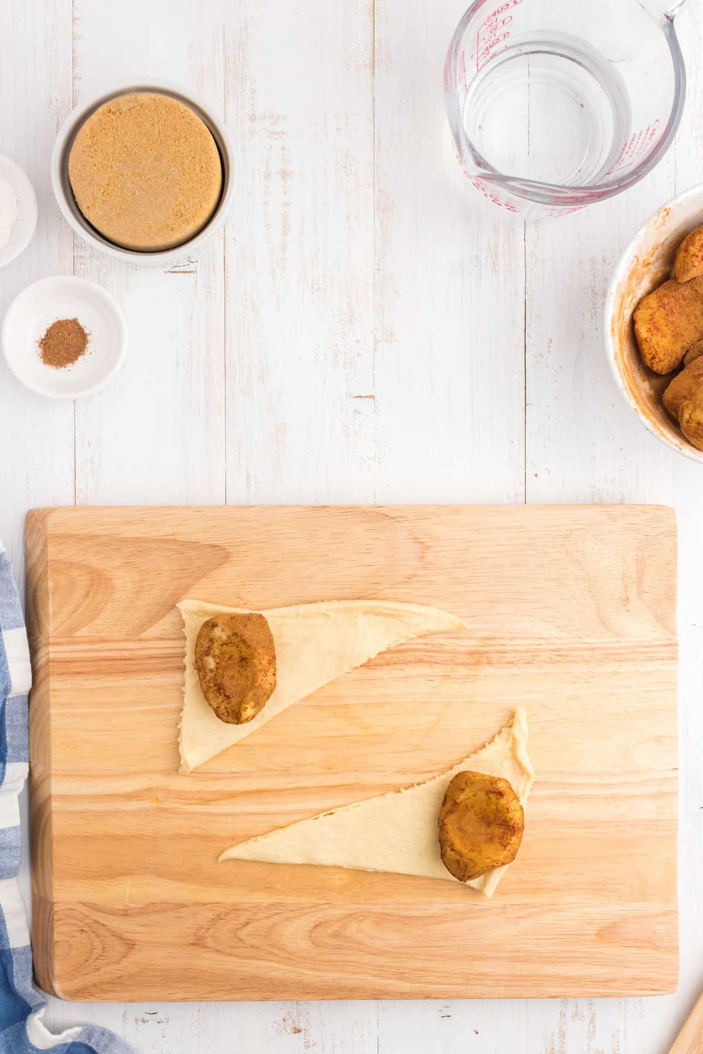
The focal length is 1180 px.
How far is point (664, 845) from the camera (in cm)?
62.9
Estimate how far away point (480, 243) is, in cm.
64.3
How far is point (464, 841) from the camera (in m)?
0.601
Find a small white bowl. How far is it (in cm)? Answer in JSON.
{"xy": [68, 195], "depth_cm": 60.1}
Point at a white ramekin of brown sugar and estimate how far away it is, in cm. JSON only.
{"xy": [144, 196], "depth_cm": 59.0}
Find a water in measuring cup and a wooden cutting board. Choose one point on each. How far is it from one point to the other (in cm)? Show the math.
Water in measuring cup: at (548, 110), depth ~ 63.2 cm
Wooden cutting board: at (348, 748), depth ~ 62.4 cm
Offset across the image ~ 35.7 cm
Depth offset = 63.2 - 62.4 = 0.8 cm
Distance = sqrt(offset across the image**2 + depth offset**2) = sqrt(35.7**2 + 0.8**2) = 35.7 cm
